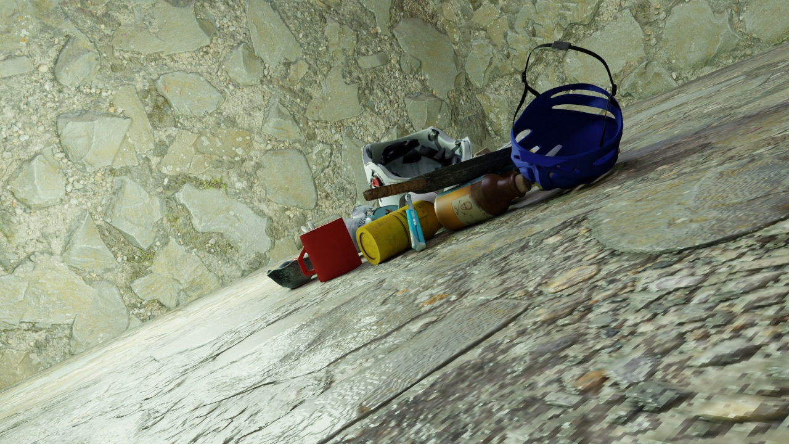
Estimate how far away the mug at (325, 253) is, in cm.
106.7
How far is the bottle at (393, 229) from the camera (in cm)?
98.3
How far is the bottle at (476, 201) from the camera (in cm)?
89.4
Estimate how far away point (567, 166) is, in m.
0.916
